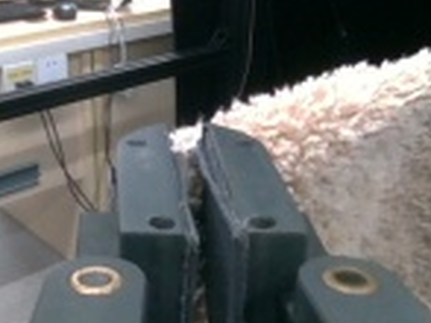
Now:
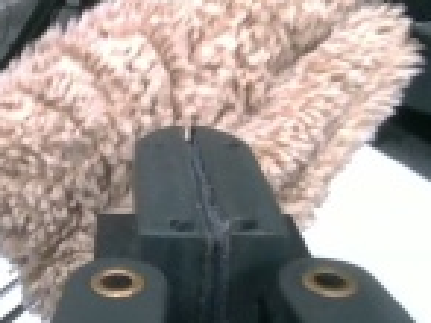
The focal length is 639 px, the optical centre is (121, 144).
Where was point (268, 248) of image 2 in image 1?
on the gripper
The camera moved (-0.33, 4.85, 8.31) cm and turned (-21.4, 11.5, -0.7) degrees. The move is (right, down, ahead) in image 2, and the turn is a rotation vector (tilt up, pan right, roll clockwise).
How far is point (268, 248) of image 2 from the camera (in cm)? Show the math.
Same point in image 1: it moves with the camera, so can't triangulate
Depth ≈ 7.8 cm
